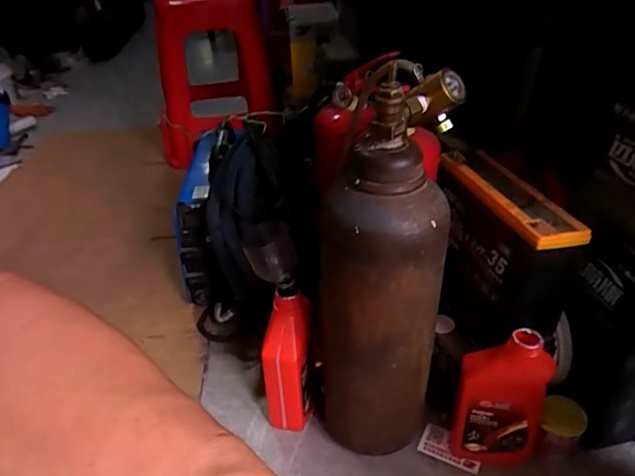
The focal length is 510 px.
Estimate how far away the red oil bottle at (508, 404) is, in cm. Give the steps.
Endpoints: (522, 327), (498, 464)
Actual size ≈ 18.6 cm
Apparent size = √((522 - 498)² + (464 - 327)²) = 139 px
Distance = focal length · actual size / apparent size = 510 · 18.6 / 139 = 68.2 cm
